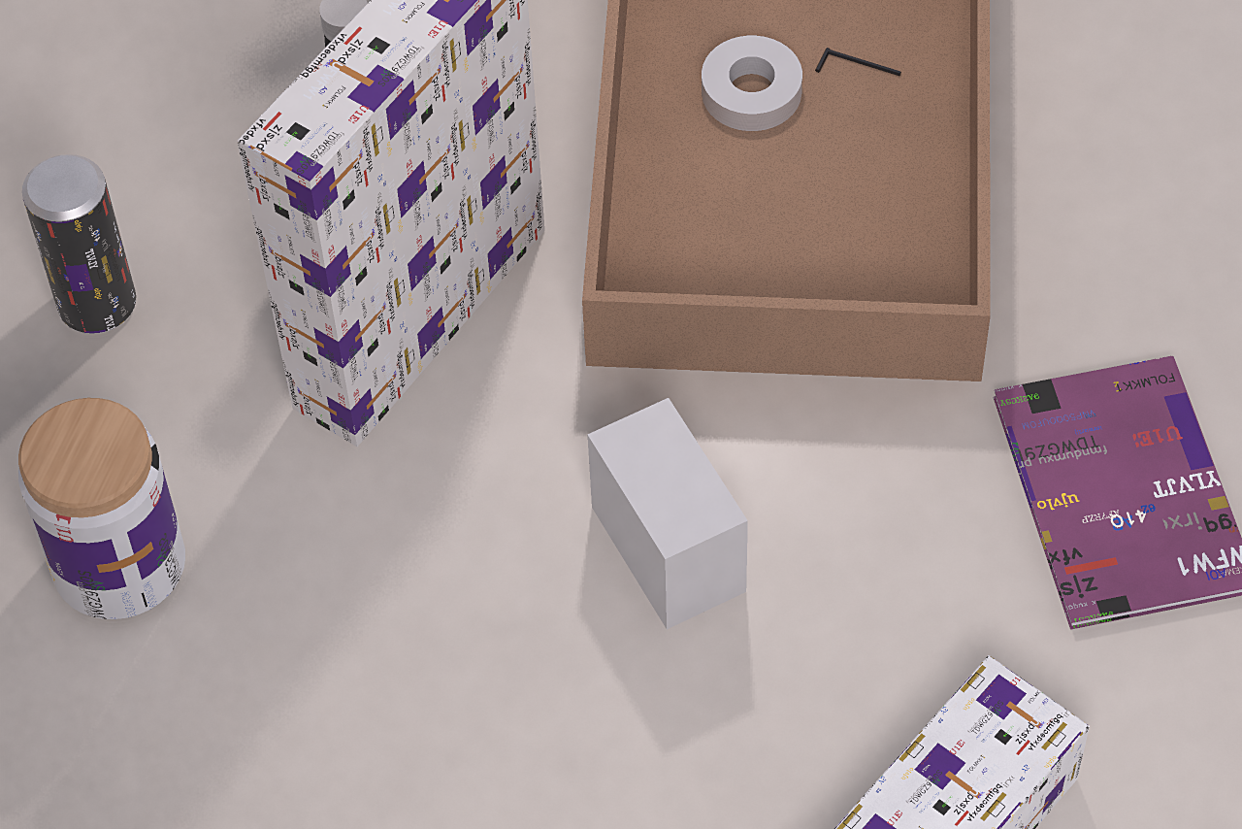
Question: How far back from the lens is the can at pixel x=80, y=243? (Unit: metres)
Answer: 1.95

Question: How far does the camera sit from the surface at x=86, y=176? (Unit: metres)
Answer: 1.94

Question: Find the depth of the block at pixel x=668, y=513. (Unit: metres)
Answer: 1.85

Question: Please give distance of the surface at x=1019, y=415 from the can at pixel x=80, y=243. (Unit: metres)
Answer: 0.61

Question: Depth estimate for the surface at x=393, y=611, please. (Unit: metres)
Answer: 1.92

